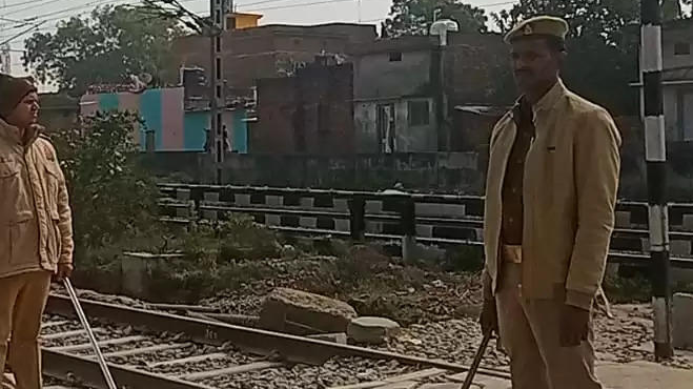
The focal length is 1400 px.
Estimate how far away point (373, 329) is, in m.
10.289
